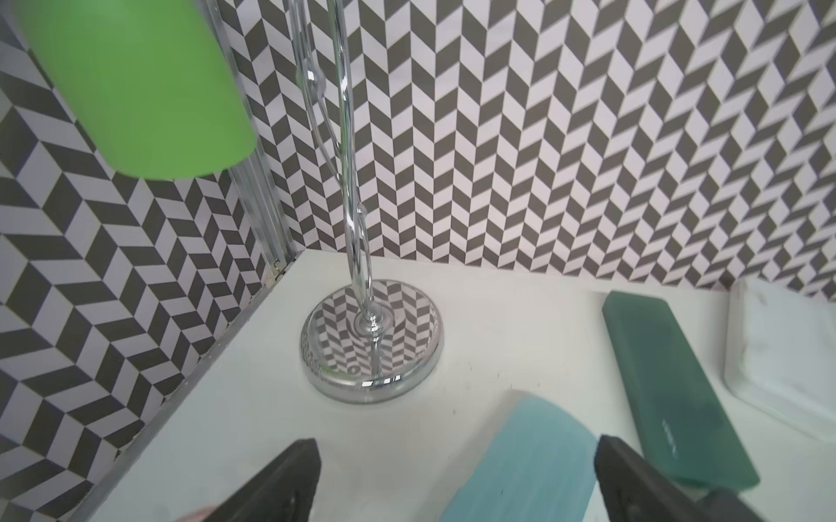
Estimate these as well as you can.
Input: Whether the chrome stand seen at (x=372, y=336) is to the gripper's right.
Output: no
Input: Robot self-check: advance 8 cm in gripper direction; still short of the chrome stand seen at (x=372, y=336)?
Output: yes
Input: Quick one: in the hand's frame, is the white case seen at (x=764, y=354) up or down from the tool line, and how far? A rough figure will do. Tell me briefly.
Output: Move the gripper 11 cm down.
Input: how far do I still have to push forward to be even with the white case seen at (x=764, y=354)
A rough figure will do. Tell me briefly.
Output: Still 16 cm.
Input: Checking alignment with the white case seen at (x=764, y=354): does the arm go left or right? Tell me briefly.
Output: That's right.
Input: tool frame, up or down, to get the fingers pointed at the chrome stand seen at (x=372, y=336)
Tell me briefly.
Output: The gripper should go down.
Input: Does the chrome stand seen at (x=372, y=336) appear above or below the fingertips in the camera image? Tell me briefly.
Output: The chrome stand seen at (x=372, y=336) appears above the fingertips in the camera image.
